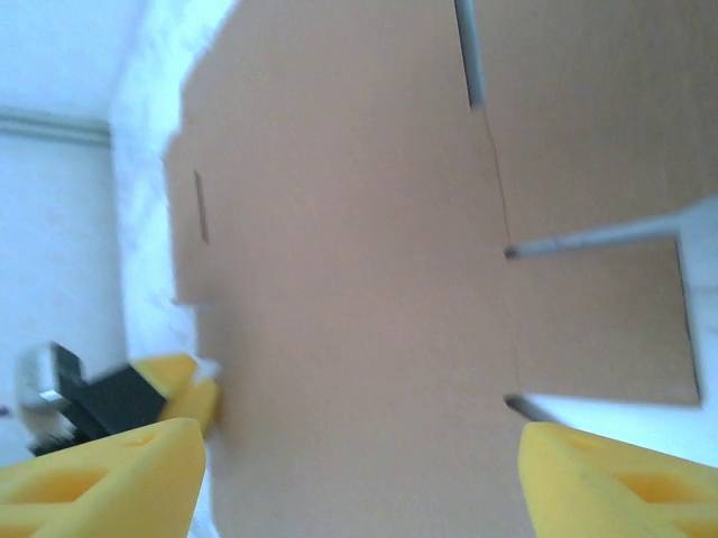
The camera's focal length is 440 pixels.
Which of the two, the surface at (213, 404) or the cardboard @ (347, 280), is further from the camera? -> the surface at (213, 404)
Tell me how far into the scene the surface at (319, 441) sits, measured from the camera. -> 248 mm
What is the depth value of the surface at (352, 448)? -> 224 mm
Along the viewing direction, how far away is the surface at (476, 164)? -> 160 mm
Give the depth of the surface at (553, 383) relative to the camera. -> 140 mm
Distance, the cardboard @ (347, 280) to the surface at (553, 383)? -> 112 mm
